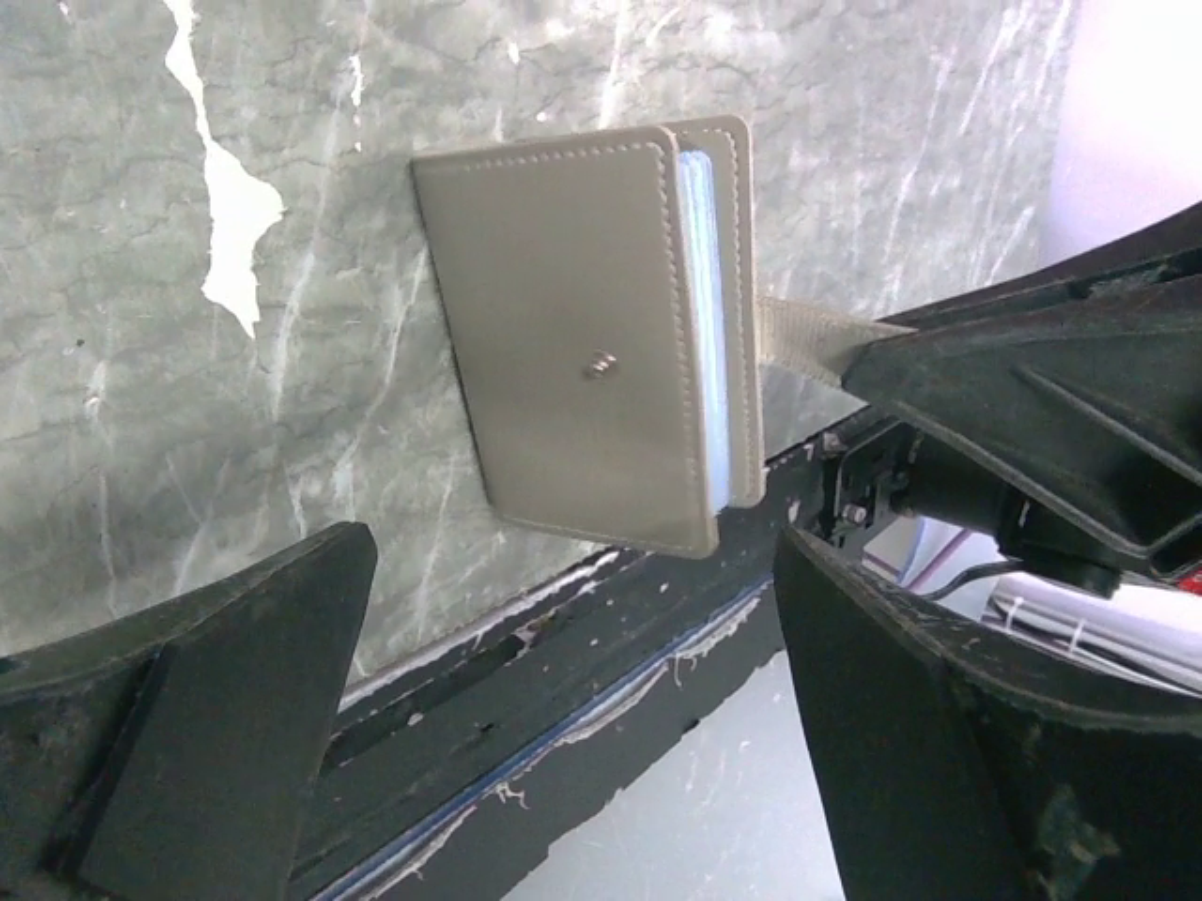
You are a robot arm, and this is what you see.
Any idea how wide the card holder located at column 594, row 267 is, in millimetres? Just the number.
81
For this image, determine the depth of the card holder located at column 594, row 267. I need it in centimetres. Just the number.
17.1
